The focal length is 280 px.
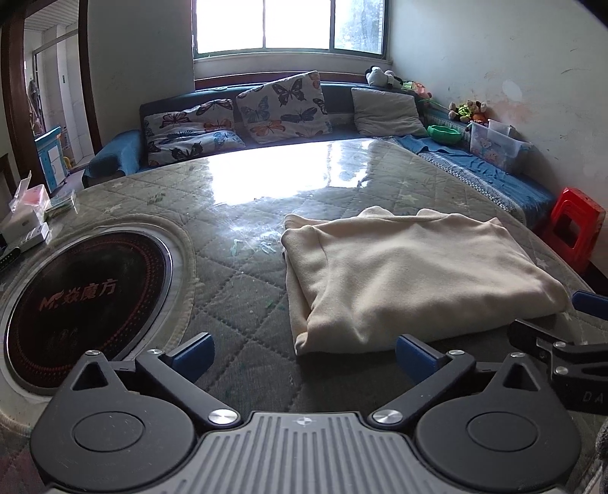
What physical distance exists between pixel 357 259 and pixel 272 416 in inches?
7.01

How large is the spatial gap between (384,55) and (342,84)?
1.257 m

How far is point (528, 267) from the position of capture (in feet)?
0.713

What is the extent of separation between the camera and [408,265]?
0.710 feet

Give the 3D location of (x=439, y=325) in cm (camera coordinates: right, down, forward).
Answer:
(9.3, 4.0, 17.9)

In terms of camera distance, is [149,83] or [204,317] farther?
[149,83]

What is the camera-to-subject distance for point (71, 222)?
1.092ft

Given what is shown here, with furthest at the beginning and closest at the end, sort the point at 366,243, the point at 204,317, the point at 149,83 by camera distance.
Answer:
1. the point at 149,83
2. the point at 366,243
3. the point at 204,317

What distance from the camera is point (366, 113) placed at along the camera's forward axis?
1.890 metres

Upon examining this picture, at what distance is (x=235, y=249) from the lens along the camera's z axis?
27.4 cm

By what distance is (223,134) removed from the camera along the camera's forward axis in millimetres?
1523

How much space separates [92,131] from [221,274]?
2125 mm

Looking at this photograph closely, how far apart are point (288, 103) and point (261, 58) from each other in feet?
3.129

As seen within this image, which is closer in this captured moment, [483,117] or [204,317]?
[204,317]

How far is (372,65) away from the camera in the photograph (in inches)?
94.21

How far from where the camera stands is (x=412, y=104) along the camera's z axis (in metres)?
1.921

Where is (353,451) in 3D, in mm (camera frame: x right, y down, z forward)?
(10, 40, 51)

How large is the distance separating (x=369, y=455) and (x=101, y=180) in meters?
1.408

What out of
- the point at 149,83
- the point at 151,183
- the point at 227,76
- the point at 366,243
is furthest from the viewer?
the point at 227,76

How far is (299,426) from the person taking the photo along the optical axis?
6.0 centimetres

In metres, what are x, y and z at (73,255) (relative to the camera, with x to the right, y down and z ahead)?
(-0.301, -0.016, 0.273)

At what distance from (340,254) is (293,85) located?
185.5cm

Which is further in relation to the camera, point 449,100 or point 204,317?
point 449,100
